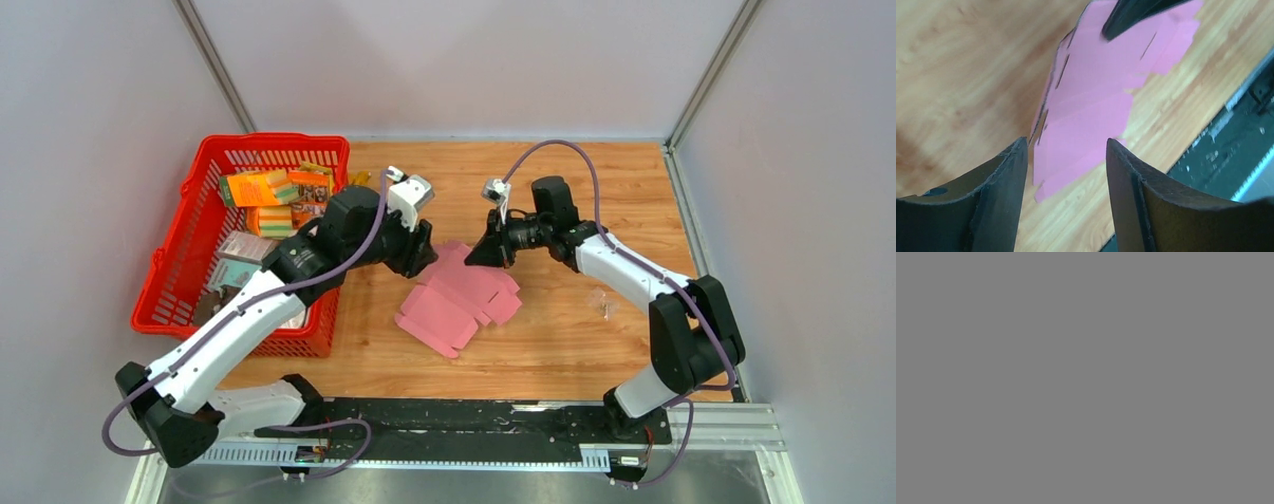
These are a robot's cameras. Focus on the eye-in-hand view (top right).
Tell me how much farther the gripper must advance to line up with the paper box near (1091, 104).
4.2 inches
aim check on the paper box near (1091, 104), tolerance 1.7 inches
no
